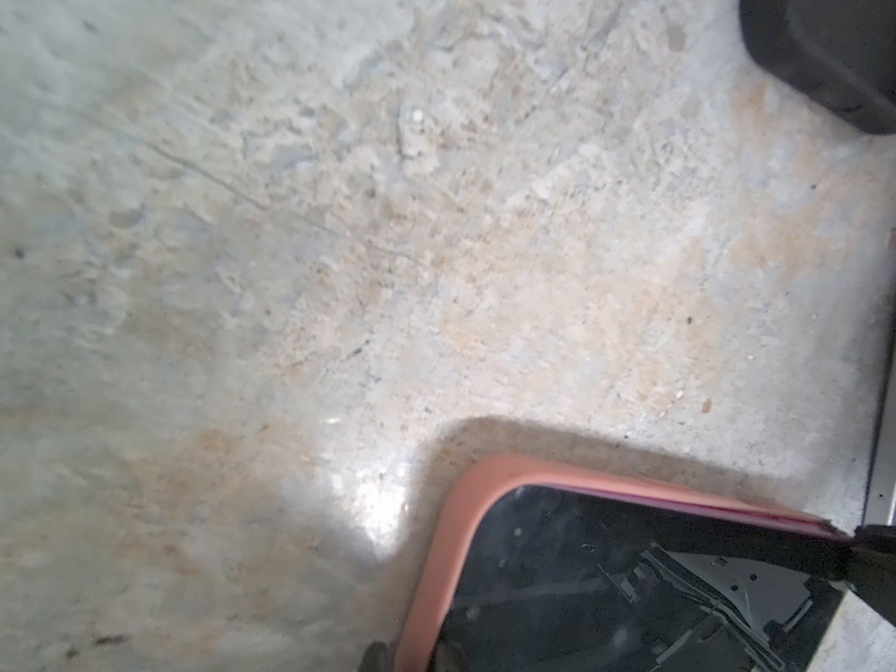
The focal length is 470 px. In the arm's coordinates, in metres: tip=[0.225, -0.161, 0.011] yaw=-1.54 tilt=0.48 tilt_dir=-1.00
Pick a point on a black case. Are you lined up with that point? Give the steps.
Black case: pixel (857, 14)
Where the gripper would land: (396, 670)
Offset right in the picture ≈ 0.117 m
Offset up in the picture ≈ 0.126 m
Picture right, in the arm's axes = (cos(yaw), sin(yaw)) = (cos(-1.54), sin(-1.54)) = (0.031, -1.000)
Picture up, in the arm's axes = (-sin(yaw), cos(yaw)) = (1.000, 0.031)
Move = offset right * picture right + offset up * picture up = 0.117 * (0.031, -1.000) + 0.126 * (1.000, 0.031) = (0.130, -0.113) m
Target = tip + move = (0.225, -0.161) + (0.130, -0.113) = (0.355, -0.274) m
Length of the move = sqrt(0.130^2 + (-0.113)^2) = 0.172 m
Lined up (within 0.02 m)? 0.172 >= 0.02, so no
